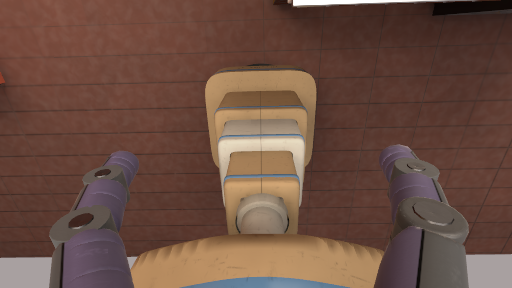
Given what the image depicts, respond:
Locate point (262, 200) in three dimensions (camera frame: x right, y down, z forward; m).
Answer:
(0.015, 0.127, 0.548)

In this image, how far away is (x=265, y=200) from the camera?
54.9 cm

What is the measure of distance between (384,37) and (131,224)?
1903mm

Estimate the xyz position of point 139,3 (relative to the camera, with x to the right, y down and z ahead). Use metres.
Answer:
(-0.539, -0.650, 1.131)

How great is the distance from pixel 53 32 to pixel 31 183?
991 millimetres

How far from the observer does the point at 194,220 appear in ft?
5.493

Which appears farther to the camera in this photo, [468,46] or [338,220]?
[338,220]

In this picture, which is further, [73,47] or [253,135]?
[73,47]

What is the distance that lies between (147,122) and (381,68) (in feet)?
4.200

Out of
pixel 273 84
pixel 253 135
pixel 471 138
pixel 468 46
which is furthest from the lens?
pixel 471 138

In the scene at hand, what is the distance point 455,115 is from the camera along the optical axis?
133.1cm

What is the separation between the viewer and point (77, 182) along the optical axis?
5.112 feet

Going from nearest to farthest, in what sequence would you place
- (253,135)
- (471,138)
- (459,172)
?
(253,135) → (471,138) → (459,172)

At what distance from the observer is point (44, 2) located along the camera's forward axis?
113.6 centimetres

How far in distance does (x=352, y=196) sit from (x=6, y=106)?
6.834ft

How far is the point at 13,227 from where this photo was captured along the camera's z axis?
1.729 meters

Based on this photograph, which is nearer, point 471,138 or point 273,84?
point 273,84

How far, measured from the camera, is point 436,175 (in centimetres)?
10.2

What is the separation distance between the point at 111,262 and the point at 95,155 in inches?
66.25

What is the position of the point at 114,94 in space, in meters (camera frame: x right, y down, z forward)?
(-0.760, -0.266, 1.314)

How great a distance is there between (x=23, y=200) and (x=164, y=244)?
0.962 metres

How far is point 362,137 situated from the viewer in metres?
1.395

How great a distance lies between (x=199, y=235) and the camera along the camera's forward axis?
173.2 centimetres
